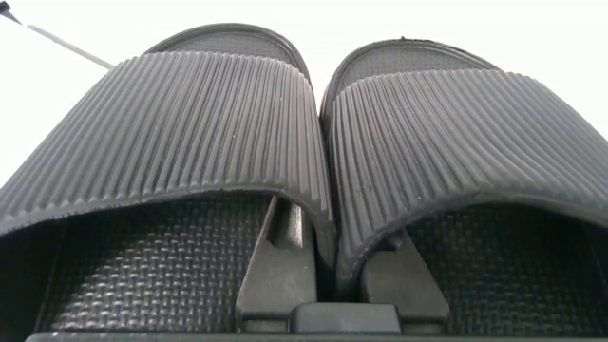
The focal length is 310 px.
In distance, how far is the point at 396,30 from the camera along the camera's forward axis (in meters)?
0.337

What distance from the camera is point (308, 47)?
0.327 m

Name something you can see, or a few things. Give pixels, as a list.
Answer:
- ribbed straps (218, 113)
